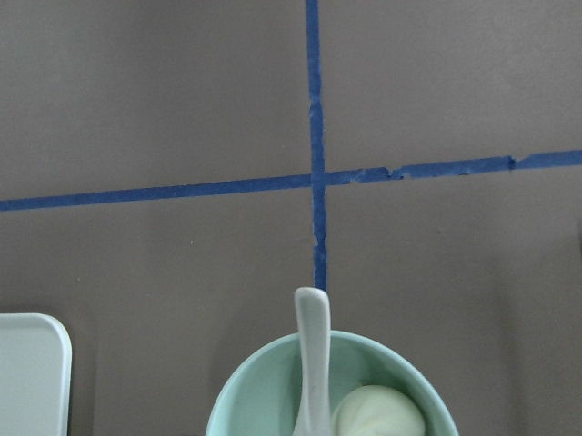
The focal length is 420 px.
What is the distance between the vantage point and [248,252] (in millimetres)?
309

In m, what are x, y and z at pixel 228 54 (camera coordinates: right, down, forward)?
(-0.052, -0.132, 0.342)

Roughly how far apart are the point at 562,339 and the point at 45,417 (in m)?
0.37

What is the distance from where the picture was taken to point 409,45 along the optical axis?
1.002 ft

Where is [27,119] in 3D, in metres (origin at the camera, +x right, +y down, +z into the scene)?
(-0.242, -0.089, 0.384)

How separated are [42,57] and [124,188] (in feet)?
0.55

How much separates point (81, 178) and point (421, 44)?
0.959ft

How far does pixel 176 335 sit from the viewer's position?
312 millimetres

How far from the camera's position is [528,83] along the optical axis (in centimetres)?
28.1

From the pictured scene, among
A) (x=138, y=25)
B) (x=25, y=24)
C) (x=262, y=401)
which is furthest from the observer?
(x=25, y=24)

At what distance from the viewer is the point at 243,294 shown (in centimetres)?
30.4

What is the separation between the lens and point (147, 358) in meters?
0.32

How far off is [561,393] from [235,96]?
0.979 feet

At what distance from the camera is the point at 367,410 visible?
23.7cm

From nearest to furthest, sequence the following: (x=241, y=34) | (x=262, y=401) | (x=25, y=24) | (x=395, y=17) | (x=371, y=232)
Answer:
1. (x=262, y=401)
2. (x=371, y=232)
3. (x=395, y=17)
4. (x=241, y=34)
5. (x=25, y=24)

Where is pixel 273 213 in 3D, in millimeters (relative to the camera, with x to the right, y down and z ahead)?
(-14, -2, 309)

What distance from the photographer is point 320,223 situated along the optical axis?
0.982 feet

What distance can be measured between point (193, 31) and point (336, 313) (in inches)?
10.21

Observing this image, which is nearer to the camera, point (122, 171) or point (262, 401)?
point (262, 401)

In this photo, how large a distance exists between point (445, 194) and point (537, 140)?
6.8 centimetres

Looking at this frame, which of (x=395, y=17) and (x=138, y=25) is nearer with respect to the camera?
(x=395, y=17)

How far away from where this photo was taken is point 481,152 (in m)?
0.28

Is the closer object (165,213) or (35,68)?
(165,213)
